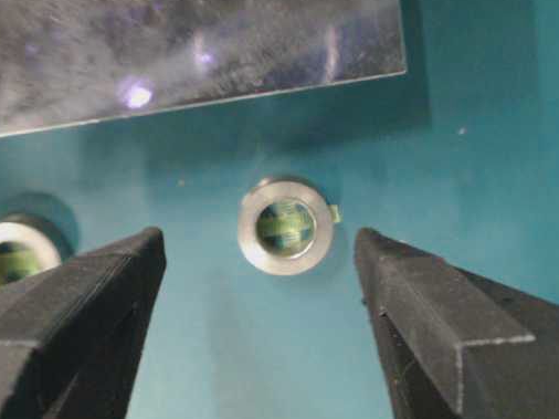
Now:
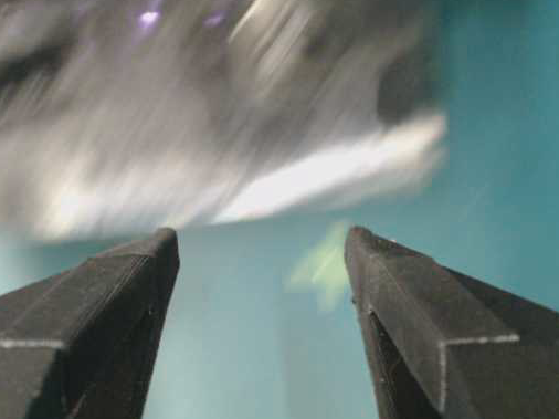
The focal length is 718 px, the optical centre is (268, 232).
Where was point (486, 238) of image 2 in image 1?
[479, 198]
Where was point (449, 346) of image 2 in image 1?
on the gripper
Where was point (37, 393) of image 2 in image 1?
on the gripper
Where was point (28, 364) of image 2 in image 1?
on the gripper
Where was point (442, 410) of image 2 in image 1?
on the gripper
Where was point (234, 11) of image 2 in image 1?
out of view
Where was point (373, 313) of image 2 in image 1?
on the gripper
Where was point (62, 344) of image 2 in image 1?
on the gripper
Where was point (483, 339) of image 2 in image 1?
on the gripper
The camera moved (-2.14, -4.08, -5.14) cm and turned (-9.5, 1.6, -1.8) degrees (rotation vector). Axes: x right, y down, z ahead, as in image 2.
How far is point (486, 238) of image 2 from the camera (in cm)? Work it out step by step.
In image 1: (479, 198)
Lens distortion: small
With the camera's turn undone = (479, 198) rotated by (9.5, -1.6, 1.8) degrees = (464, 84)
Disparity in y = 84 - 238 = -154 px
Pixels from centre = 84 - 232 = -148 px
Depth = (focal length * move down - pixels from centre * move ahead) / disparity = (718 * (-4.08) - (-148) * (-5.14)) / (-154) = (-2929.44 - 760.72) / (-154) = -3690.16 / (-154) = 24.0 cm
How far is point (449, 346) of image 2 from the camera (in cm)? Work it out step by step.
In image 1: it moves with the camera, so can't triangulate
Estimated depth ≈ 9.0 cm
